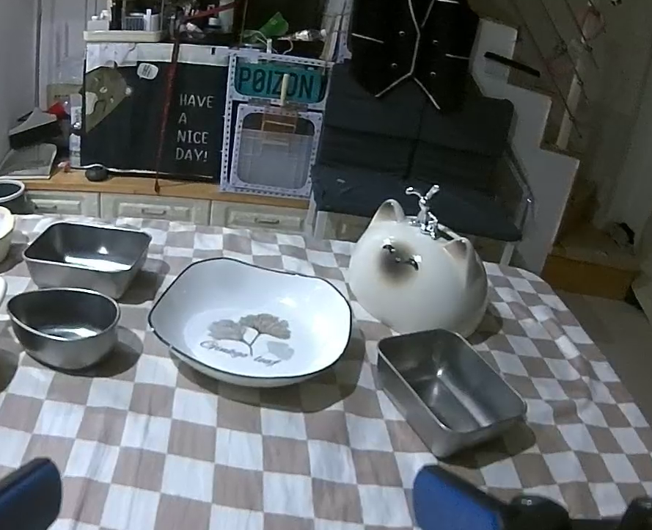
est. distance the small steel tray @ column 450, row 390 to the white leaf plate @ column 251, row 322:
22.3 centimetres
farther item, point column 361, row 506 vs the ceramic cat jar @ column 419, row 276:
the ceramic cat jar @ column 419, row 276
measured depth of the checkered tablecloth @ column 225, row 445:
41.9 centimetres
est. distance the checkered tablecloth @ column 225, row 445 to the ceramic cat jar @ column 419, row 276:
28.2 centimetres
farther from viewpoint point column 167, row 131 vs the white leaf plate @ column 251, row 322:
point column 167, row 131
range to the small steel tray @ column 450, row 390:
53.8 centimetres
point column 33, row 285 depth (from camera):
56.9 centimetres
